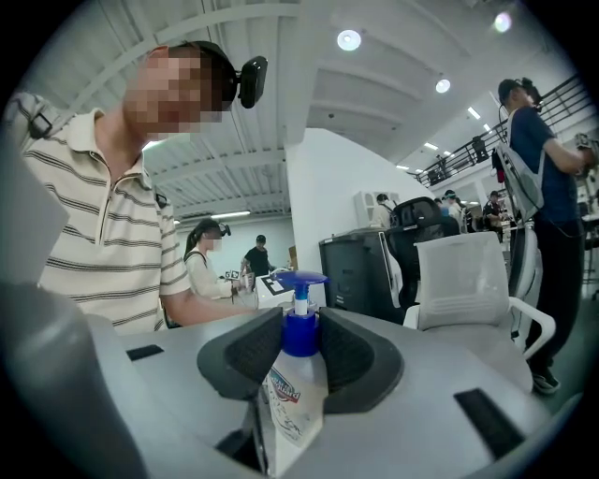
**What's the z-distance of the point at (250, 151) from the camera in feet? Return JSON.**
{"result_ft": 6.7}

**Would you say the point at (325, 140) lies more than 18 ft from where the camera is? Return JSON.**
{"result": false}

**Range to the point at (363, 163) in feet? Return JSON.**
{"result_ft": 9.1}

